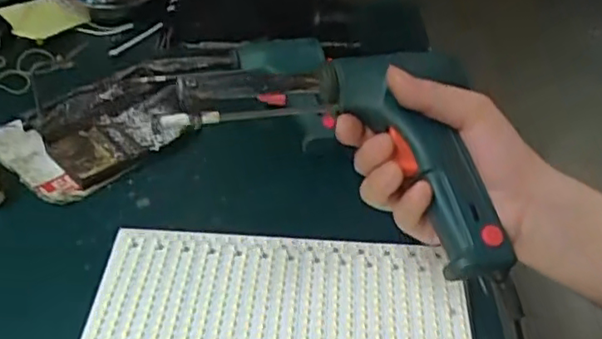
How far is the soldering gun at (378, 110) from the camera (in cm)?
36.2
